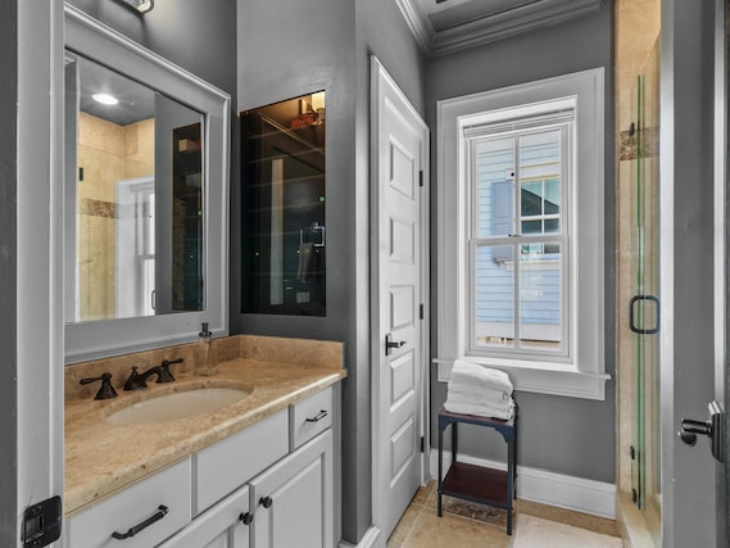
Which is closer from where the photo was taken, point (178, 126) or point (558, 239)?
point (178, 126)

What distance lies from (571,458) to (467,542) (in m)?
0.78

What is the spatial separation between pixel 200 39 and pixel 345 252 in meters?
1.13

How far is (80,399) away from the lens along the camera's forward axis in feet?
3.98

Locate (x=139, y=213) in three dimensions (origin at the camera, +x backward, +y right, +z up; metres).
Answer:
(-1.46, -0.86, 0.23)

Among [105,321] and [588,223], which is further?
[588,223]

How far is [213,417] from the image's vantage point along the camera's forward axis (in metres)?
1.04

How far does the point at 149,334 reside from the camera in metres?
1.48

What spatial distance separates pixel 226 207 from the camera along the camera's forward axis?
1.83 metres

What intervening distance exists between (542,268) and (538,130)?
847 millimetres

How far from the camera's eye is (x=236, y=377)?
1.50m

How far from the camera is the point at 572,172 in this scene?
92.2 inches

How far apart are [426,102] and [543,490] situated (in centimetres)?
247

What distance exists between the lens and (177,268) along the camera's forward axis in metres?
1.61

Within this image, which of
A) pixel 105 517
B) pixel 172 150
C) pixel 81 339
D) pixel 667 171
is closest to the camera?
pixel 105 517

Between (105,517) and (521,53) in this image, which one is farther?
(521,53)

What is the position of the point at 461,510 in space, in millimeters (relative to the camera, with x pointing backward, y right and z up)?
(-2204, 531, -1310)

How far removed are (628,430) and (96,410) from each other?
2.37 meters

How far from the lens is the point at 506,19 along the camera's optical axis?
7.62ft

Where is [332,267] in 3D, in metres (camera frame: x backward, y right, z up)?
(-1.71, -0.14, 0.03)

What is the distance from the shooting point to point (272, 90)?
6.02 feet

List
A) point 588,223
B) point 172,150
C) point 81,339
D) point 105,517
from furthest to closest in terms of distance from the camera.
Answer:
point 588,223
point 172,150
point 81,339
point 105,517

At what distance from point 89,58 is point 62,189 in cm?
112
